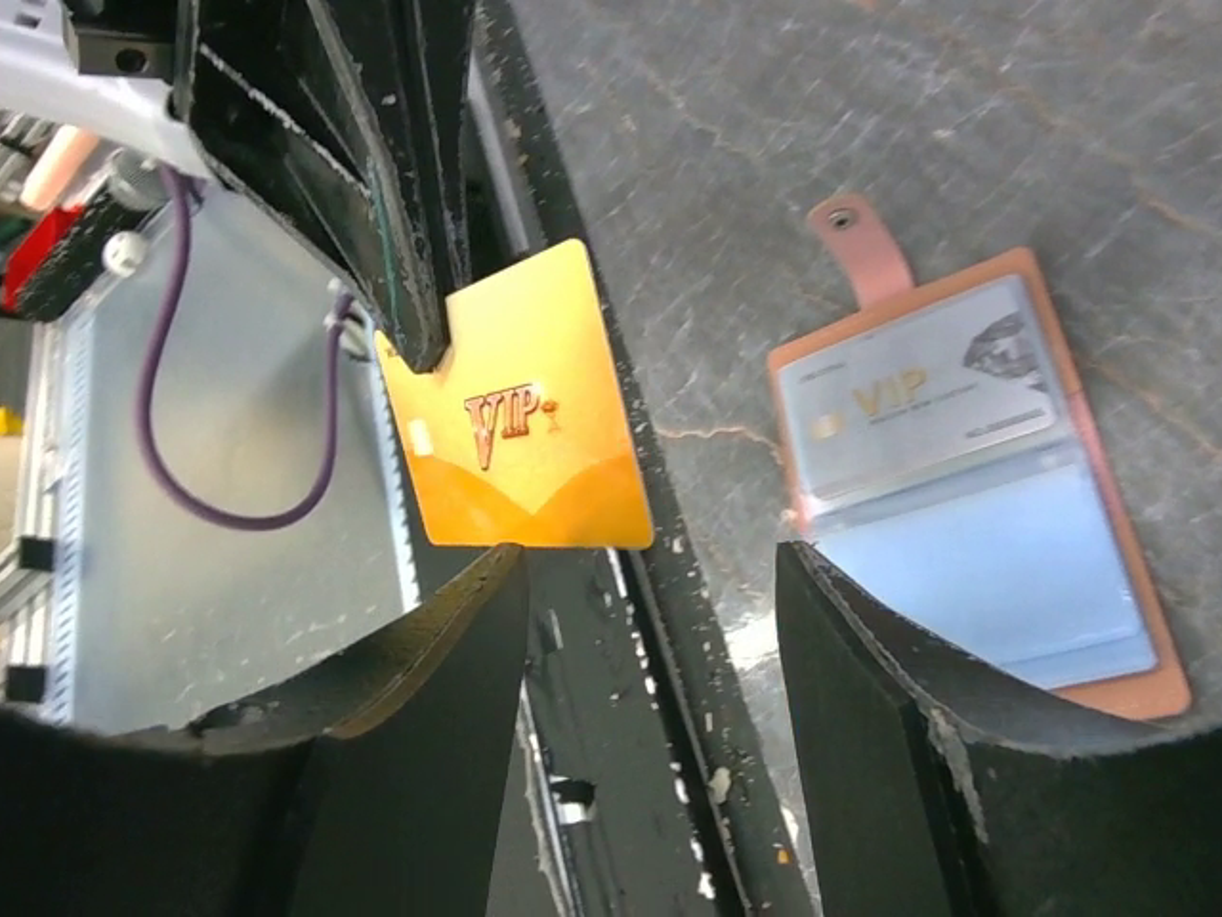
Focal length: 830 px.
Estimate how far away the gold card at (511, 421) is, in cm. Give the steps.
Physical span ≈ 5.3 cm
Endpoints: (477, 282), (542, 548)
Span in pixels = √((542 - 477)² + (548 - 282)²) = 274 px
Distance from the camera = focal length · physical span / span in pixels = 830 · 5.3 / 274 = 16.1 cm
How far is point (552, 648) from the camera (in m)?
0.359
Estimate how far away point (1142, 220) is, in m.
0.271
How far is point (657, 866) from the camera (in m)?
0.305
